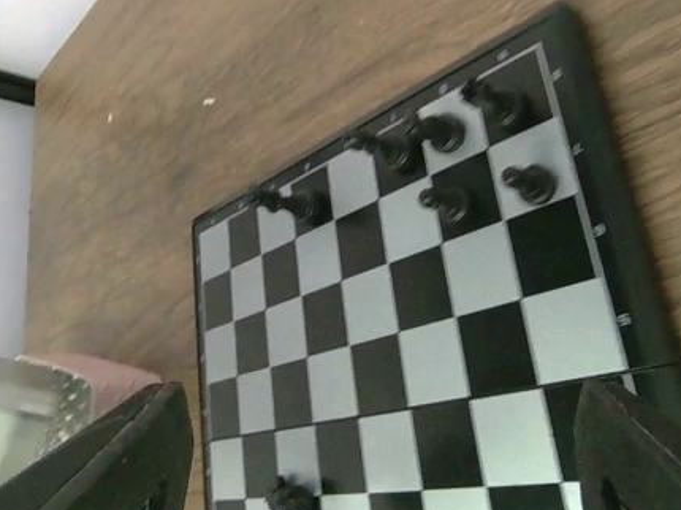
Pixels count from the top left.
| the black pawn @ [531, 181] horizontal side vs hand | Right. |
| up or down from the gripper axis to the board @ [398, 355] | Down. |
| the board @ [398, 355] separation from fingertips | 180 mm. |
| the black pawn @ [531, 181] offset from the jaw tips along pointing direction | 137 mm. |
